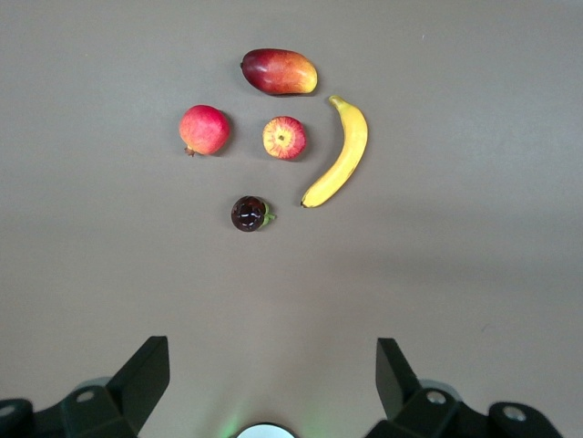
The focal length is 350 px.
- How far in front of the tool tip does the small dark fruit near 248,214 sit along the tool axis, ignoring sideways offset? Reply in plain English.
- Estimated 43 cm.
- The gripper should point straight at the small dark fruit near 248,214. How far must it move in each in-plane direction? Reply in plain English.
- 7 cm to the left and 4 cm up should do it.
- wrist camera vertical offset from the tool axis to the streaked red apple near 284,137
Reply in plain English.
- Should be 16 cm up.
